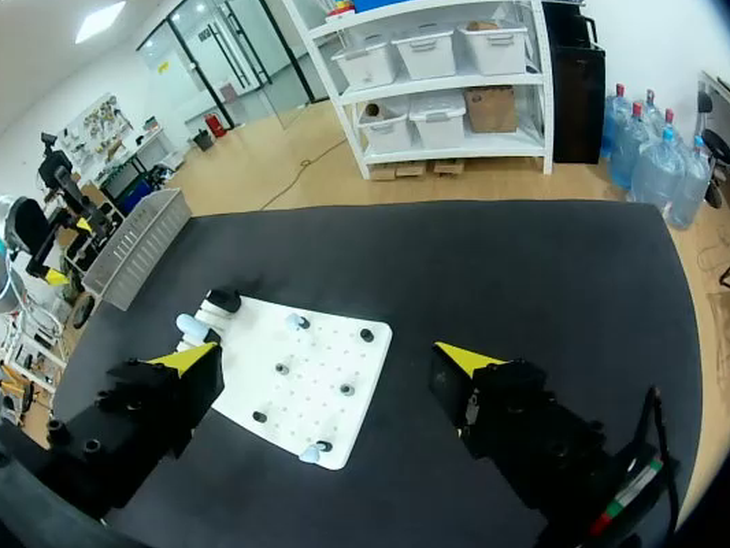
Query: Tell me if point (199, 56) is nearer to the camera than 100 cm.
Result: no
Query: Judging from the image, how far is point (199, 56) from point (408, 204) (centimeters)?
Result: 428.5
Query: Tell me the distance from the viewpoint to point (459, 459). [centimeters]
Result: 20.2
